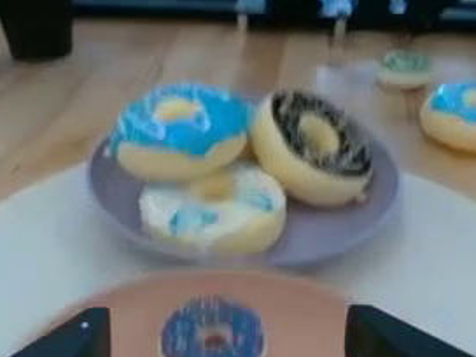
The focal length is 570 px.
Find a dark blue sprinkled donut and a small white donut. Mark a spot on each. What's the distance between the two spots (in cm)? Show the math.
Dark blue sprinkled donut: pixel (214, 342), depth ≈ 25.3 cm
Small white donut: pixel (217, 214), depth ≈ 30.7 cm
Gap across the image ≈ 5.9 cm
Depth gap = 30.7 - 25.3 = 5.4 cm
Distance = √(gap across the image² + depth gap²) = √(5.9² + 5.4²) = 8.0 cm
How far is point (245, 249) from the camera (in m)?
0.301
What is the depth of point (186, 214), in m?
0.307
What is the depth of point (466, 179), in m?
0.392
